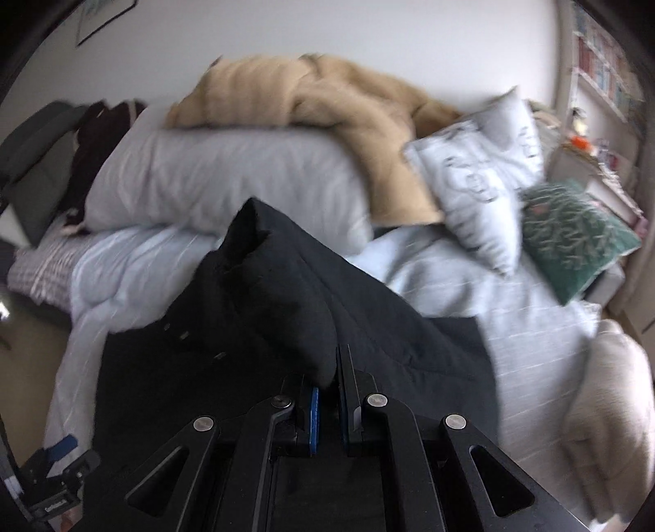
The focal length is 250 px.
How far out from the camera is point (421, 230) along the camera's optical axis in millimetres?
560

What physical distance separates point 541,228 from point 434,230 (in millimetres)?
324

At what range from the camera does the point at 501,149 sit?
51.8 cm

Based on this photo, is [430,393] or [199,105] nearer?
[430,393]

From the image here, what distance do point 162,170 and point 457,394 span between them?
608mm

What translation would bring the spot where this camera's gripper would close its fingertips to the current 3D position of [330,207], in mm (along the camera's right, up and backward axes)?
(1, 167, -296)

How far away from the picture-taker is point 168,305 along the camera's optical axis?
35.2 cm

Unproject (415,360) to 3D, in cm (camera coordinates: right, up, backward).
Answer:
(8.0, -7.3, -21.7)

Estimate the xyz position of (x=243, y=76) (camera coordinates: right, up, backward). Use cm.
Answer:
(-16.5, 39.7, -34.5)

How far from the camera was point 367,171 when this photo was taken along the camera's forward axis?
16.46 inches

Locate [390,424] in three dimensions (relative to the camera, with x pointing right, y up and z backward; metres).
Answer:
(0.018, -0.043, -0.065)

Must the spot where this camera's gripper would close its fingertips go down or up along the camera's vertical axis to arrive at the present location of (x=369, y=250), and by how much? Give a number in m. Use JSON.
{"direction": "up", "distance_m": 0.100}

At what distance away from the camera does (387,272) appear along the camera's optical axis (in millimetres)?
472

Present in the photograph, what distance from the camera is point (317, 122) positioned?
15.89 inches

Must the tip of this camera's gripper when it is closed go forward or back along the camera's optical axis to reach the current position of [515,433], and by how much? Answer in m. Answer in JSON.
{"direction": "forward", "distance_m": 0.092}

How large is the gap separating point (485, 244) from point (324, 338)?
1.644 ft

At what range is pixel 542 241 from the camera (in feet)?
1.548

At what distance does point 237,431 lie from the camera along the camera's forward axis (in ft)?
0.218

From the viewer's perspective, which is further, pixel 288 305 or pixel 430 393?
pixel 430 393

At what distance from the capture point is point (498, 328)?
354mm

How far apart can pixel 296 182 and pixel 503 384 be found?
1.528ft

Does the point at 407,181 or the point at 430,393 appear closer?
the point at 430,393

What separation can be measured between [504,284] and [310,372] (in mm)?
517

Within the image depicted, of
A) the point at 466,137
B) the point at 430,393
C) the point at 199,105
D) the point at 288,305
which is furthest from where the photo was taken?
the point at 466,137

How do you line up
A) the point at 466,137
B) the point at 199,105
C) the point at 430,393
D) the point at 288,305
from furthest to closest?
the point at 466,137 → the point at 199,105 → the point at 430,393 → the point at 288,305

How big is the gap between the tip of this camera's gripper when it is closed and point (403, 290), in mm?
338

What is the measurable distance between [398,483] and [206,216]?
49.3 centimetres
